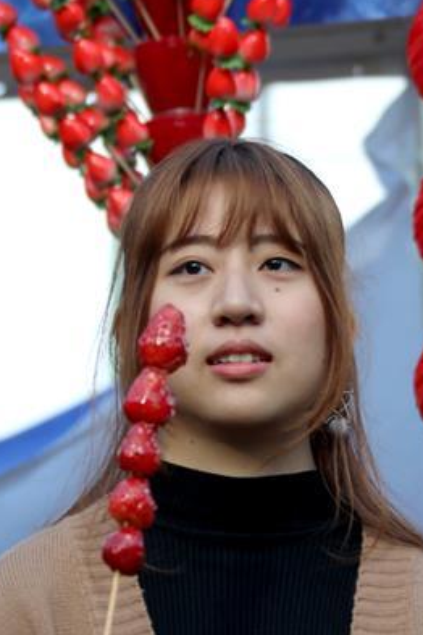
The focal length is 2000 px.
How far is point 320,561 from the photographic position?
1.99m

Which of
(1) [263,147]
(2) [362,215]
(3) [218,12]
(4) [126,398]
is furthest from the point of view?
(2) [362,215]

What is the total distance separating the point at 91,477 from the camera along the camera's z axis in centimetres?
227

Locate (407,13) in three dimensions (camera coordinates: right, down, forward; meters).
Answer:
(0.38, -0.59, 3.88)

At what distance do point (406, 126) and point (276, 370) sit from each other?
7.71 ft

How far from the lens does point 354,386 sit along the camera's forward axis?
7.03 ft

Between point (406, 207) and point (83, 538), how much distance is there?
240cm

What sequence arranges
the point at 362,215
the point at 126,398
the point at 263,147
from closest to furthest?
the point at 126,398, the point at 263,147, the point at 362,215

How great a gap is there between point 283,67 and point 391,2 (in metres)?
0.39

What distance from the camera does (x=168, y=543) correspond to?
1.98m

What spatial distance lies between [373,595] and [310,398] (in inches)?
8.3

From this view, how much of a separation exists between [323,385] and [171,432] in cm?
16

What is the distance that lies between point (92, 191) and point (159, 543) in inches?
64.1

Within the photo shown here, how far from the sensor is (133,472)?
1.77m

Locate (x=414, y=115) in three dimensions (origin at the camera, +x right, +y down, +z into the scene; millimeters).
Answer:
(429, -427, 4230)

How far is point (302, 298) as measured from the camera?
79.4 inches

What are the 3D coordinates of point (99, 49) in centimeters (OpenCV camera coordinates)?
(-20, -48, 360)

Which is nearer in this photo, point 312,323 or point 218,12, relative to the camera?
point 312,323

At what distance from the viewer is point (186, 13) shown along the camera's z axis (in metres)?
3.69

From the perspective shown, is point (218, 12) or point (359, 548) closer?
point (359, 548)

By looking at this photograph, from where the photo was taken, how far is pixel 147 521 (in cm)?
174

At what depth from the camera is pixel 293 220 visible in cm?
204

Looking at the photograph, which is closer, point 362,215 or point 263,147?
point 263,147
